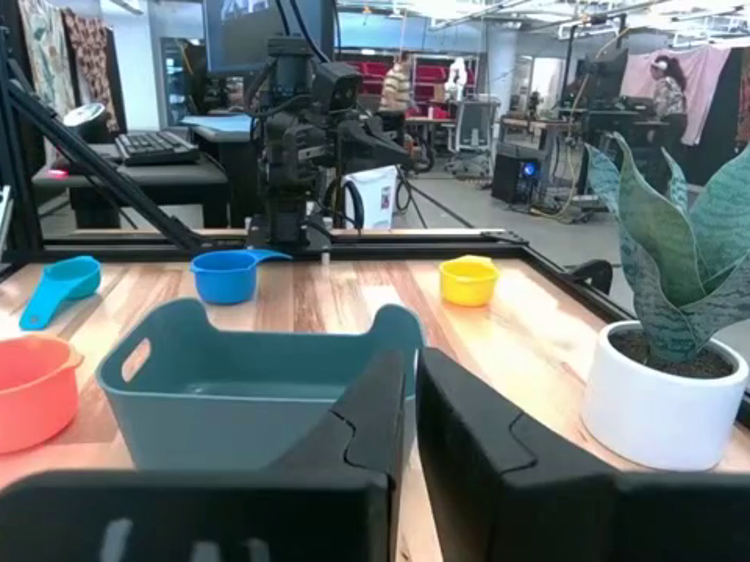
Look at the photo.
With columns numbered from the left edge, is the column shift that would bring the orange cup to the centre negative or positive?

positive

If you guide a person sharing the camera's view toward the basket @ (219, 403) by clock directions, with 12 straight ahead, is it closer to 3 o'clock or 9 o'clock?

9 o'clock

